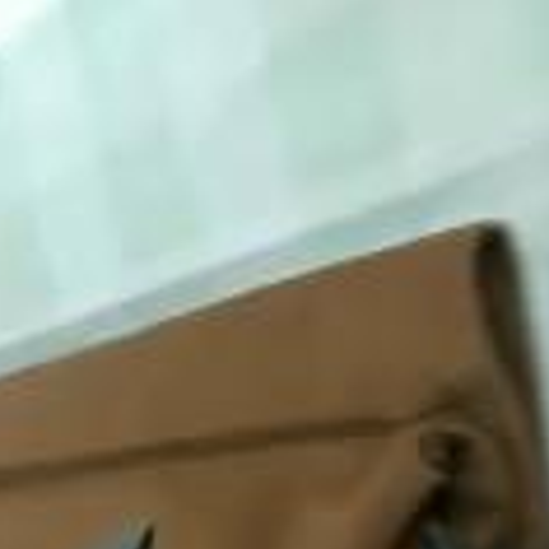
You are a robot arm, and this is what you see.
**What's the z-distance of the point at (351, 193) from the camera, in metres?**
Roughly 0.304 m.

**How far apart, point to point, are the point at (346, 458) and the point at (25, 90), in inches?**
My estimate is 7.4 in.

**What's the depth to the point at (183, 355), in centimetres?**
33.1 cm or so.

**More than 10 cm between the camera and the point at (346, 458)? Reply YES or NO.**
YES

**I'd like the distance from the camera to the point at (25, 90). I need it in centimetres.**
The point at (25, 90) sits about 39.1 cm away.

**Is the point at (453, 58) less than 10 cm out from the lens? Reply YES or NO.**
NO

